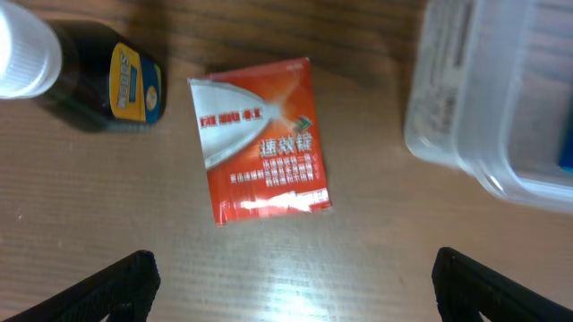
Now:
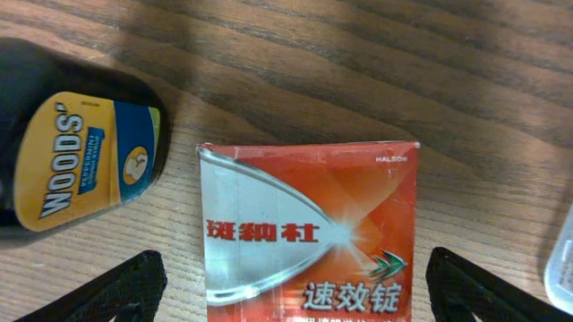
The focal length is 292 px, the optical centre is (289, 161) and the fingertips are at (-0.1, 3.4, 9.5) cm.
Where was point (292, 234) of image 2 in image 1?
[248, 115]
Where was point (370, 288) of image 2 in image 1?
[294, 136]
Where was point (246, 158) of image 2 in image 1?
[217, 78]
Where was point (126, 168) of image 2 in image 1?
[147, 97]
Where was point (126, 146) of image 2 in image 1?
[146, 83]
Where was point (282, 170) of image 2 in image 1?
[237, 81]
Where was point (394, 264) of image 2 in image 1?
[304, 122]
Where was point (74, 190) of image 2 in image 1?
[127, 98]
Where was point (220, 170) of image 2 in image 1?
[203, 87]
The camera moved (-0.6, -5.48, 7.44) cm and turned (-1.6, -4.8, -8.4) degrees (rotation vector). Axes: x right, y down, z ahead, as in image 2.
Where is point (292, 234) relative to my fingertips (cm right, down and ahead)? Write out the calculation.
In image 1: (248, 115)
Lens distortion: small
With the camera's turn undone = (248, 115) rotated by (1.6, 4.8, 8.4) degrees = (280, 103)
Disparity in y = 103 - 234 = -131 px
Pixels from centre = 103 - 161 = -58 px
Depth = (focal length × move down - pixels from centre × move ahead) / disparity = (292 × (-5.48) - (-58) × 7.44) / (-131) = (-1600.16 - (-431.52)) / (-131) = -1168.64 / (-131) = 8.9 cm
Right of the camera = (x - centre x) × depth / focal length = (292 - 289) × 8.9 / 292 = 0.1 cm
Down from the camera = (y - centre y) × depth / focal length = (234 - 161) × 8.9 / 292 = 2.2 cm
Offset = (right, down, depth) - fingertips = (0.1, 2.2, 8.9) - (-0.1, 3.4, 9.5) = (0.2, -1.2, -0.6) cm
If I closed now, would that point be between the fingertips? maybe
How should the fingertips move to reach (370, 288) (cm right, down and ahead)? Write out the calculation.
In image 1: (294, 136)
Lens distortion: small
With the camera's turn undone = (294, 136) rotated by (1.6, 4.8, 8.4) degrees = (323, 130)
Disparity in y = 130 - 288 = -158 px
Pixels from centre = 130 - 161 = -31 px
Depth = (focal length × move down - pixels from centre × move ahead) / disparity = (292 × (-5.48) - (-31) × 7.44) / (-158) = (-1600.16 - (-230.64)) / (-158) = -1369.52 / (-158) = 8.7 cm
Right of the camera = (x - centre x) × depth / focal length = (370 - 289) × 8.7 / 292 = 2.4 cm
Down from the camera = (y - centre y) × depth / focal length = (288 - 161) × 8.7 / 292 = 3.8 cm
Offset = (right, down, depth) - fingertips = (2.4, 3.8, 8.7) - (-0.1, 3.4, 9.5) = (2.5, 0.4, -0.8) cm
If I closed now, would that point be between the fingertips? maybe
